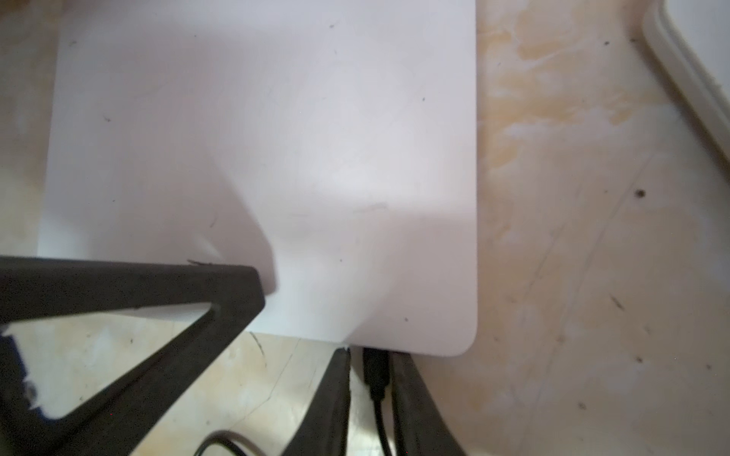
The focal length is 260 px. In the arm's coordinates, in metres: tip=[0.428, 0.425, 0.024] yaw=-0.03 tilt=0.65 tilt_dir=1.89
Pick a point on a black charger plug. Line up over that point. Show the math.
Black charger plug: pixel (375, 371)
Where the gripper would land: (368, 370)
Offset right in the picture ≈ 0.003 m
Offset up in the picture ≈ 0.000 m
Picture right, in the arm's axes = (cos(yaw), sin(yaw)) = (cos(-0.03), sin(-0.03)) = (1.000, -0.030)
Picture up, in the arm's axes = (-sin(yaw), cos(yaw)) = (0.030, 1.000)
Move = offset right * picture right + offset up * picture up = 0.003 * (1.000, -0.030) + 0.000 * (0.030, 1.000) = (0.003, 0.000) m
Target = tip + move = (0.428, 0.425) + (0.003, 0.000) = (0.431, 0.425) m
Length of the move = sqrt(0.003^2 + 0.000^2) = 0.003 m
Lined up to begin with (within 0.02 m)? 0.003 < 0.02, so yes
